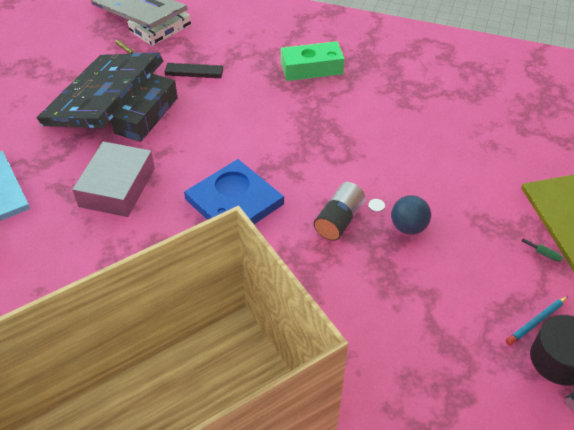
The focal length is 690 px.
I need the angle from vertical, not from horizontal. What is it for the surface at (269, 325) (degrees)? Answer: About 0°
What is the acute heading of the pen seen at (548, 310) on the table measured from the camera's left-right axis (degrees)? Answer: About 37°
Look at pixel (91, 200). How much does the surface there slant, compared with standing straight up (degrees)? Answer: About 0°
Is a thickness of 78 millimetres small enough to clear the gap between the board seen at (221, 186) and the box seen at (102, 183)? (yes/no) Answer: No
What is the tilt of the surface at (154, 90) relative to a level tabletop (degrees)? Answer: About 0°
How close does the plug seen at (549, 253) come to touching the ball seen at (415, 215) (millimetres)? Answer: About 100 millimetres
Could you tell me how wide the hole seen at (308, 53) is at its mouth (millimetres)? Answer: About 20 millimetres
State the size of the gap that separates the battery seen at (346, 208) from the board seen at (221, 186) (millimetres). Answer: About 49 millimetres
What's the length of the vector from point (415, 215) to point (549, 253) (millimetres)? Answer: About 147 millimetres
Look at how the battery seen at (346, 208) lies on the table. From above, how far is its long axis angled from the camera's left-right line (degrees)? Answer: About 60°
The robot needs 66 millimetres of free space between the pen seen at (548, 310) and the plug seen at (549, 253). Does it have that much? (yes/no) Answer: No
